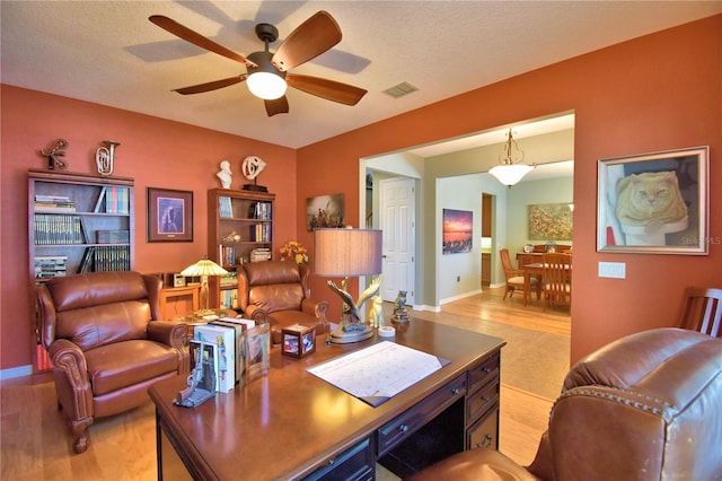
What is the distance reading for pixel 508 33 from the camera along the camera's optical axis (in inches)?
83.8

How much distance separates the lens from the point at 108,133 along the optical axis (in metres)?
3.39

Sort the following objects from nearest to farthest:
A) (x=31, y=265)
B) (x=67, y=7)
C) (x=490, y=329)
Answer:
(x=67, y=7), (x=31, y=265), (x=490, y=329)

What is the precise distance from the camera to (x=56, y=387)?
2.22 meters

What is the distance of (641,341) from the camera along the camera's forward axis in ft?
2.20

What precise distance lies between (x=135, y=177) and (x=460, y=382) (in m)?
3.91

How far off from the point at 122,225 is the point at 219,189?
1.08 meters

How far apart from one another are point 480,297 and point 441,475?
5.97 meters

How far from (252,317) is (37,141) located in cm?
263

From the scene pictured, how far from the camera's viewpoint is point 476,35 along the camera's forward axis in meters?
2.16

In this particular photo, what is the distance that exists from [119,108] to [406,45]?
3155 mm

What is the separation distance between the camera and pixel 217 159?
165 inches

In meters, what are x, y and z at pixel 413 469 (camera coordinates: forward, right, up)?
(1.71, 0.28, -1.23)

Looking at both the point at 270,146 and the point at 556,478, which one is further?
the point at 270,146

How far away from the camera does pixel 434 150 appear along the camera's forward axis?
5160mm

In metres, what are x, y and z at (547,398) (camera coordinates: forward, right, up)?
(2.61, 1.53, -1.29)

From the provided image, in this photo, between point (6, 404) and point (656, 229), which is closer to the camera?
point (656, 229)

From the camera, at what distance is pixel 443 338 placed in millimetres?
1734

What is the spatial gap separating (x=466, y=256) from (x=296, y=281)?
13.2ft

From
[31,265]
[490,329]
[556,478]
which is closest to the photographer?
[556,478]

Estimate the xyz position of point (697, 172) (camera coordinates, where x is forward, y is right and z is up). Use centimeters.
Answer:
(195, 206, 42)

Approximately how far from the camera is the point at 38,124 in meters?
3.03

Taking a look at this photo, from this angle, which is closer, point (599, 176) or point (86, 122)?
point (599, 176)
